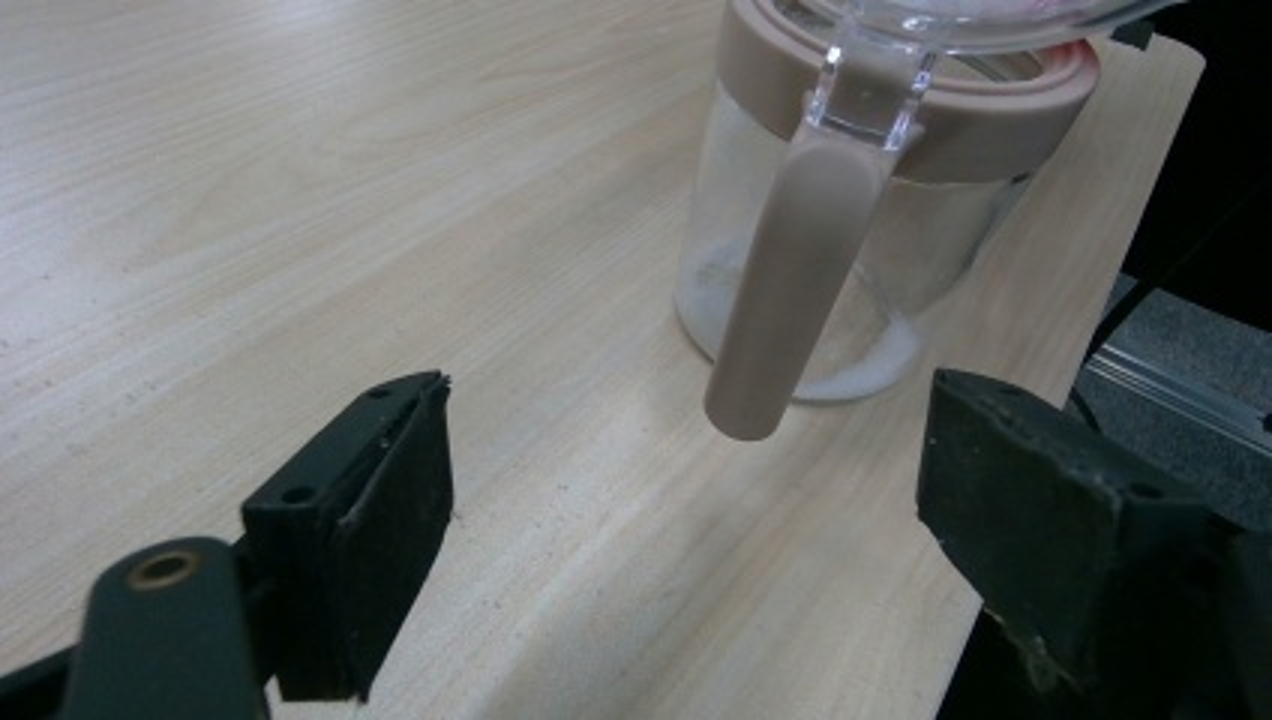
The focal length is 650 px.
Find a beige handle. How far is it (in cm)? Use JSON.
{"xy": [832, 175], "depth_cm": 10.8}
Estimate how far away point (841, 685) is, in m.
0.137
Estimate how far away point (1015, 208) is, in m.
0.271
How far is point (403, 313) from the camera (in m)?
0.192
